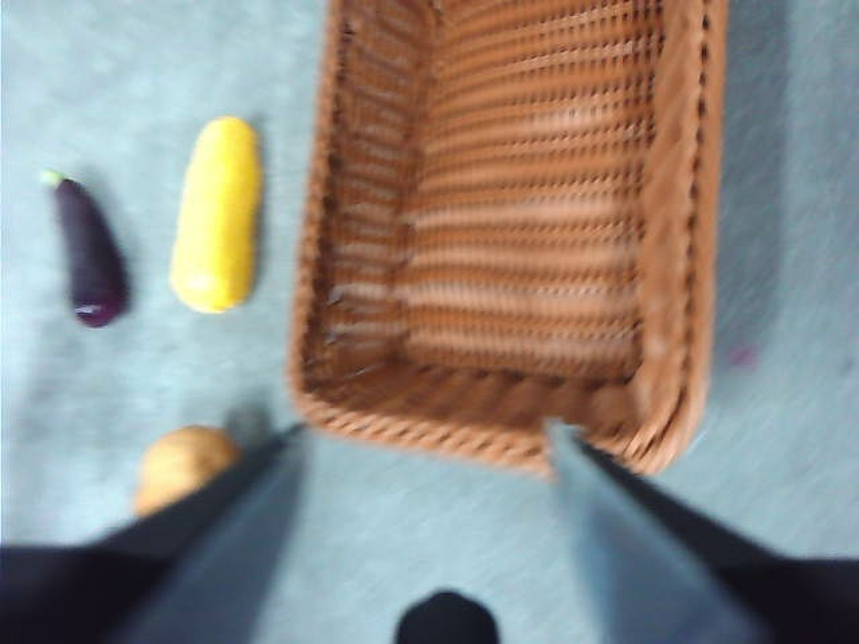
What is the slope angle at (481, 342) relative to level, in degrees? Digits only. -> 1
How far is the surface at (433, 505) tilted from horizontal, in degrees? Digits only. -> 0
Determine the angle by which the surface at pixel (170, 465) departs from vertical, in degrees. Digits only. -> 72
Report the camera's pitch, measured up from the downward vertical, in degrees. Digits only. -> 31
